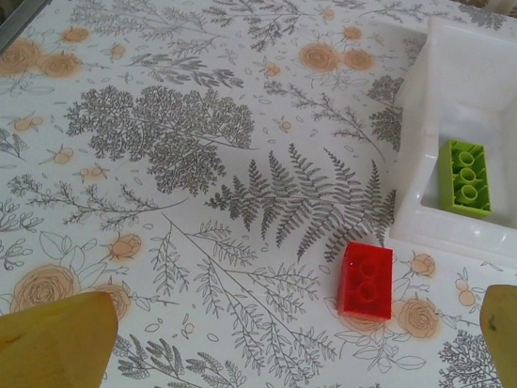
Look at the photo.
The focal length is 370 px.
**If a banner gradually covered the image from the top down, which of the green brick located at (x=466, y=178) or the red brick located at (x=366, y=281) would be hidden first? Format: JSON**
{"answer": "the green brick"}

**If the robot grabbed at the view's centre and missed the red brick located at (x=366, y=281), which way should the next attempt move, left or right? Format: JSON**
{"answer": "right"}

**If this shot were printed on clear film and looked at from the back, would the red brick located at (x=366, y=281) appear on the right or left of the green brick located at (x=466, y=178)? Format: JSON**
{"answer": "right"}

